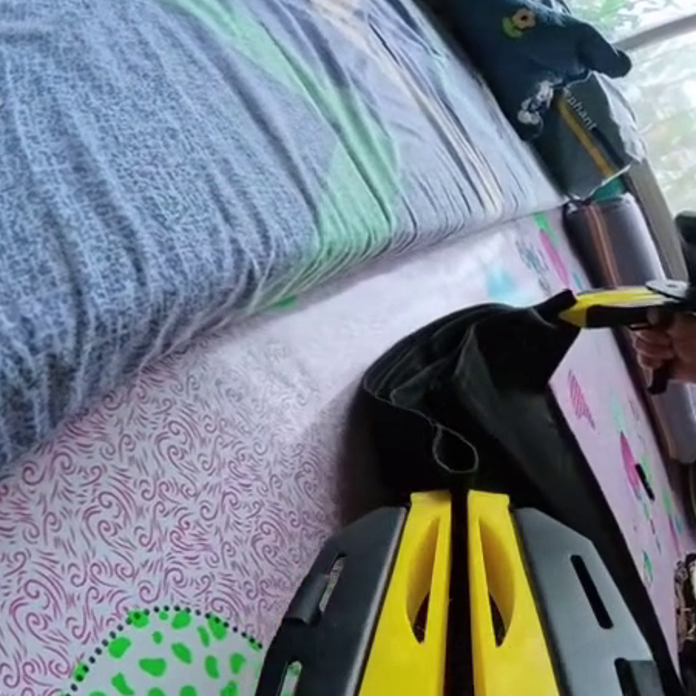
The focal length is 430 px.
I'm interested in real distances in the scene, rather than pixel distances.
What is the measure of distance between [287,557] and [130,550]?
78mm

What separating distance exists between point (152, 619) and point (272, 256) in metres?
0.154

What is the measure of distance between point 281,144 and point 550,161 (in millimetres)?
1095

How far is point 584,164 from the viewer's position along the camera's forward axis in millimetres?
1052

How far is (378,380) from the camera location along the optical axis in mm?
308

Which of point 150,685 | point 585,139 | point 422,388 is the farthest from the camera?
point 585,139

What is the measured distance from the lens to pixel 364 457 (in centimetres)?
26.9

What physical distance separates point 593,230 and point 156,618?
147.0 centimetres

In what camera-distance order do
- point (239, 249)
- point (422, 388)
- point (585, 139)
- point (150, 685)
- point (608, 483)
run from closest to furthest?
point (150, 685) → point (239, 249) → point (422, 388) → point (608, 483) → point (585, 139)

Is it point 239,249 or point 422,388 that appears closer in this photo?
point 239,249

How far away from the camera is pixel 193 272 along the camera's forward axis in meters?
0.162

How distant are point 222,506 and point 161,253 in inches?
4.31

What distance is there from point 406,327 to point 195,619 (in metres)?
0.276

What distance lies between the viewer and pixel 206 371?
8.63 inches

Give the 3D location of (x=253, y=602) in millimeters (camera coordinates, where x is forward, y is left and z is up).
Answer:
(174, 48, -108)

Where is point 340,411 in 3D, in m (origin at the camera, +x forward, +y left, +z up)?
(0.274, 0.005, -0.038)

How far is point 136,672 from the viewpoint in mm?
127

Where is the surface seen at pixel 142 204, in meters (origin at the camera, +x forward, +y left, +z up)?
(0.155, 0.075, 0.055)

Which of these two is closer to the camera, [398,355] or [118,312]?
[118,312]

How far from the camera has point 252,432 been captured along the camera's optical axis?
0.221 meters

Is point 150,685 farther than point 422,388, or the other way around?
point 422,388

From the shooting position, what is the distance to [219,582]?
17.0 cm

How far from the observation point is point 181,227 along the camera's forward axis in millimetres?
164
